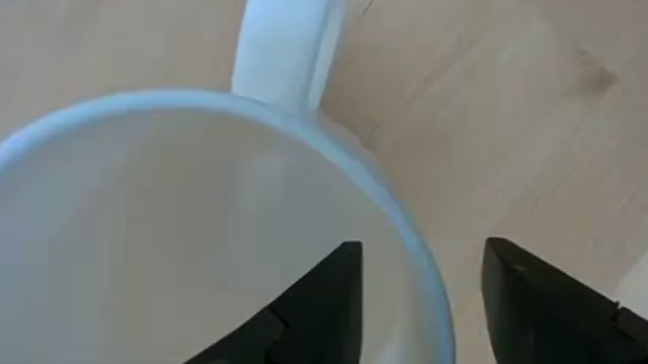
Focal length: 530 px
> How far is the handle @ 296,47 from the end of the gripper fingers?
~2.0 inches
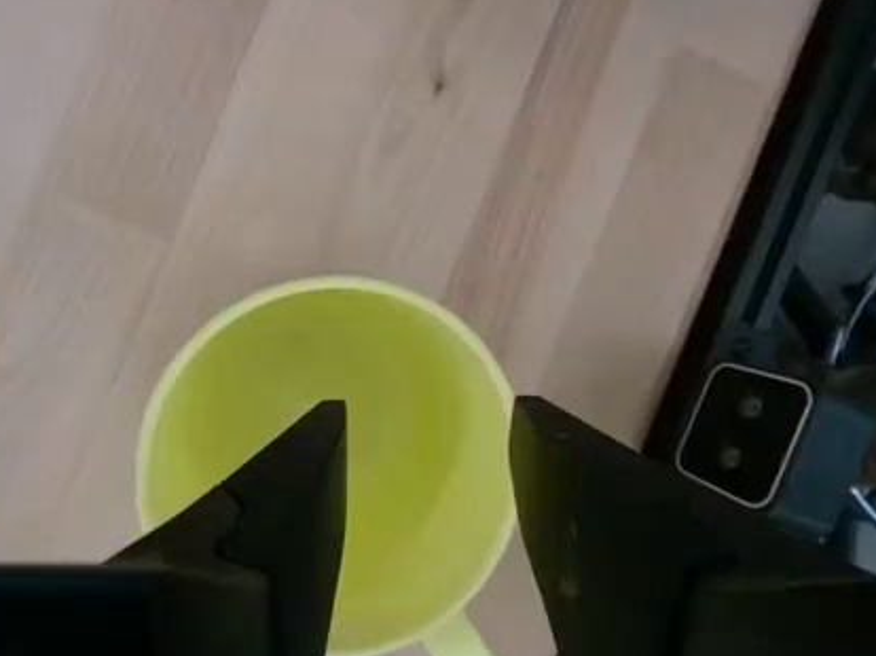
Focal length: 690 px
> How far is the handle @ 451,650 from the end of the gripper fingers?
~3.5 inches
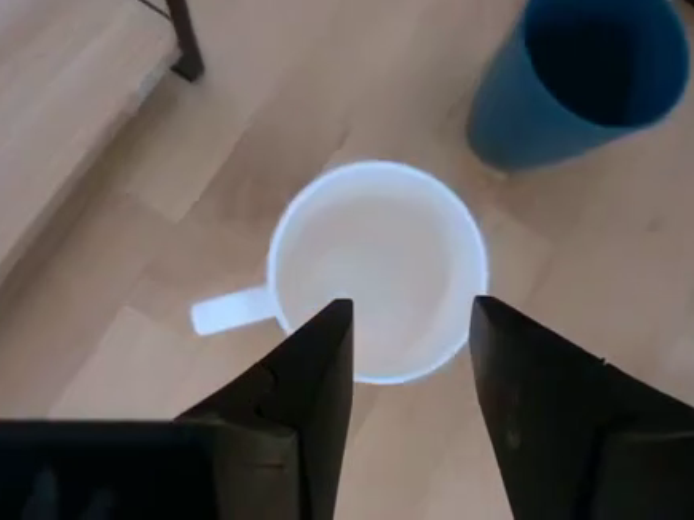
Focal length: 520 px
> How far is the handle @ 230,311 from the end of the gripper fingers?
~4.3 inches
